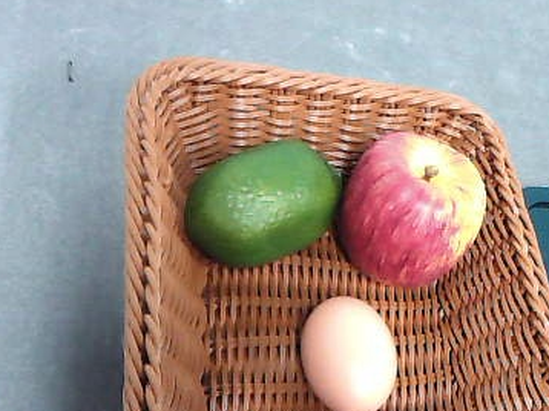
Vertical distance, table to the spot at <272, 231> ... 5 centimeters.
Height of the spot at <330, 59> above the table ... 0 centimeters.
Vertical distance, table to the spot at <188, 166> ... 3 centimeters.
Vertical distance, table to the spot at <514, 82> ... 0 centimeters.
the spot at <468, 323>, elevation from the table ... 2 centimeters.
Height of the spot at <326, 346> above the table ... 4 centimeters.
